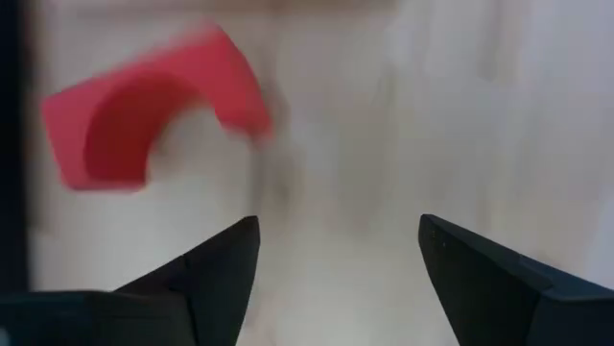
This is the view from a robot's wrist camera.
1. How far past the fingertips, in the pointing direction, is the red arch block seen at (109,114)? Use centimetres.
About 1.4 cm along the axis.
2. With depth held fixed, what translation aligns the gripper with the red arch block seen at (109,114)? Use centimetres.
Shift it 8.1 cm left and 3.8 cm up.
